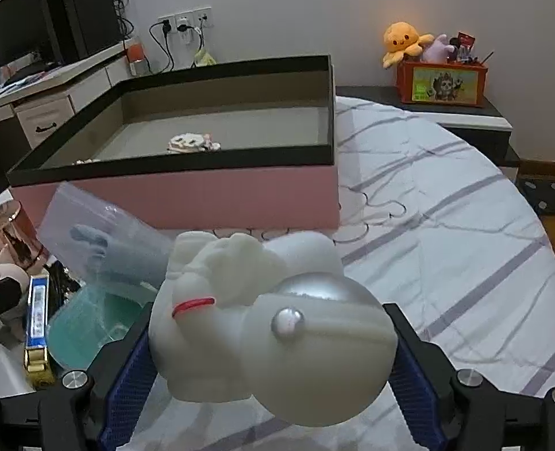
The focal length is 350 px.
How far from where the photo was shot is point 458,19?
3.532 feet

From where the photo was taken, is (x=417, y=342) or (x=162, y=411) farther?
(x=162, y=411)

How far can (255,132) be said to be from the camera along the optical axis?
34.3cm

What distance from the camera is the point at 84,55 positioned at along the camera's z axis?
108.0cm

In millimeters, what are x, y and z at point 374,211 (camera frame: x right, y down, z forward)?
(65, -9, 231)

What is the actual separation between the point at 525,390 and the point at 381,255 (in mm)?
112

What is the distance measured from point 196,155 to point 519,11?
59.68 inches

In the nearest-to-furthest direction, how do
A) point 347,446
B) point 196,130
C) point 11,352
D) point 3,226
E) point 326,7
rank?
point 347,446
point 11,352
point 3,226
point 196,130
point 326,7

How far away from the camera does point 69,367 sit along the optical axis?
0.421 ft

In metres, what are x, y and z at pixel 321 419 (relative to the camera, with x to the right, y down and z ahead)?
(0.012, 0.052, 0.086)

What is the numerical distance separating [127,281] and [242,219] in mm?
110

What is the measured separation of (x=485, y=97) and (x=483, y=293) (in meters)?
1.33

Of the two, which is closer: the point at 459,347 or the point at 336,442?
the point at 336,442

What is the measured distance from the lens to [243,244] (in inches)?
3.92

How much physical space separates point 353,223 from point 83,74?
1228 mm

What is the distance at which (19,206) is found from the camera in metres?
0.21

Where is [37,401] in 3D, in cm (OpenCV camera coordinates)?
(-5.7, 4.2, 6.2)

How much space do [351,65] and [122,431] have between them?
4.725ft

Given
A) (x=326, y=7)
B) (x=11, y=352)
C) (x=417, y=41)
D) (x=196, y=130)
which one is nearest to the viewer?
(x=11, y=352)

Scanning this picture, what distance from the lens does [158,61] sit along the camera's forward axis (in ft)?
4.50

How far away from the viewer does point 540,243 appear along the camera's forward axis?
18.6 cm

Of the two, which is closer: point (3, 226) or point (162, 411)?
point (162, 411)

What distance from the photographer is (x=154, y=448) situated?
0.408 feet
